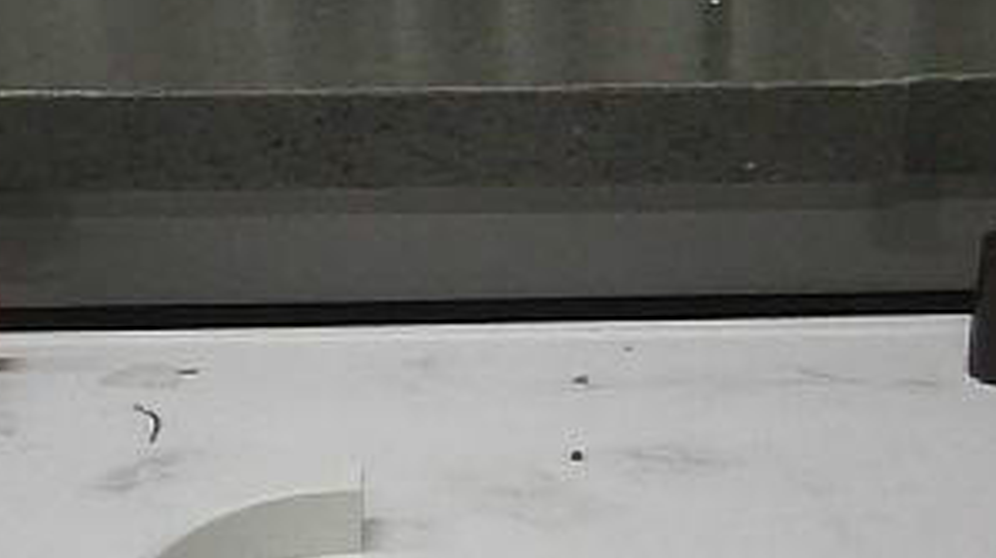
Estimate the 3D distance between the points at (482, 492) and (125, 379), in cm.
16.7
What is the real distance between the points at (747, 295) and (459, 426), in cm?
15.7
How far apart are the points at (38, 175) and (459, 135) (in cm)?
16.1
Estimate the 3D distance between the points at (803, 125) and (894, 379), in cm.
10.2
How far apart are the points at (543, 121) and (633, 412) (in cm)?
12.2
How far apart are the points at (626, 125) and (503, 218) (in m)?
0.066
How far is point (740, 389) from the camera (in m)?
0.597
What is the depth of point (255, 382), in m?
0.610
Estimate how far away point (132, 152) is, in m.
0.624
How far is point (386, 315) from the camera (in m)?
0.671
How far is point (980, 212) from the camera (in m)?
0.653
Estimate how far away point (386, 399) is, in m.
0.597
